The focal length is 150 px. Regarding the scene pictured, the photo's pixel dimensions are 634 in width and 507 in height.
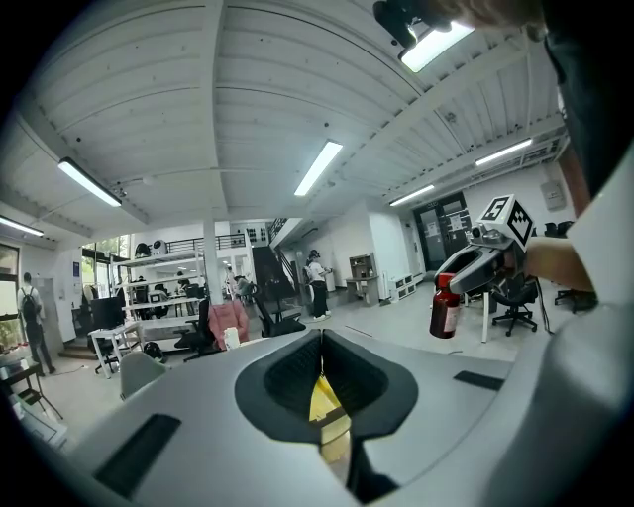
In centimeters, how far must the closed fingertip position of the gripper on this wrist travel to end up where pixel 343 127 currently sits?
222.7

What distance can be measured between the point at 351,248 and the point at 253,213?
2796mm

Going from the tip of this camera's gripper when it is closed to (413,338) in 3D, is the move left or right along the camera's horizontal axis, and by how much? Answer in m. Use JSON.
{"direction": "right", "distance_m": 1.316}

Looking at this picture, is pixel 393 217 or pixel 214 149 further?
pixel 393 217

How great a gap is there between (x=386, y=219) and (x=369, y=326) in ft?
9.646

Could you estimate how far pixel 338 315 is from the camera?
340.4cm

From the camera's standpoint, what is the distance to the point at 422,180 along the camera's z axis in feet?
9.681

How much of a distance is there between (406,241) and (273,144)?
444.0 centimetres

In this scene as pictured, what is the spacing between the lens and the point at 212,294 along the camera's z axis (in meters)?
2.676

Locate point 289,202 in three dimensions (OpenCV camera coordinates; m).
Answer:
(-0.726, -1.278, 3.505)

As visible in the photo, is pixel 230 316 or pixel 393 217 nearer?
pixel 230 316

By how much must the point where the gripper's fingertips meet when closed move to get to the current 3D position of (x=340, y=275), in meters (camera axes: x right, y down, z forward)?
(0.668, 0.635, 4.701)

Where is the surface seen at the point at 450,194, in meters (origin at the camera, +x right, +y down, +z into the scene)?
(4.095, -1.891, 3.627)

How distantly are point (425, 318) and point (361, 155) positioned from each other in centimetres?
294.7

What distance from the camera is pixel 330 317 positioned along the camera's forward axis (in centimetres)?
338.0

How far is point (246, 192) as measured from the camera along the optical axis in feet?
8.704

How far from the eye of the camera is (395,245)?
13.207 feet

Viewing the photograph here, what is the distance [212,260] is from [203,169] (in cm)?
190.9

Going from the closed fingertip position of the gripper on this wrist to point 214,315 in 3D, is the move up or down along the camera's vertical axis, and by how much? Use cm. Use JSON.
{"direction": "down", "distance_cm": 101.5}

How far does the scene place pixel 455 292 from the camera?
0.576 feet

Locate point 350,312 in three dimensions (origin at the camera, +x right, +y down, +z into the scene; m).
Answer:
(0.741, 1.400, 3.451)

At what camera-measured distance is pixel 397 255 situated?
13.136 ft

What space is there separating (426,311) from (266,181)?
3.830 meters

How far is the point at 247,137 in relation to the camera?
1.433 m

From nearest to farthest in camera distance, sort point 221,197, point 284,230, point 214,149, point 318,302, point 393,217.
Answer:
point 214,149 → point 221,197 → point 318,302 → point 393,217 → point 284,230

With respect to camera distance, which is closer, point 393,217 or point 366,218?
point 366,218

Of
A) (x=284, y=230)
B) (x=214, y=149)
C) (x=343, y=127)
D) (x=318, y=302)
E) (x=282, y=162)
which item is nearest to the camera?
(x=214, y=149)
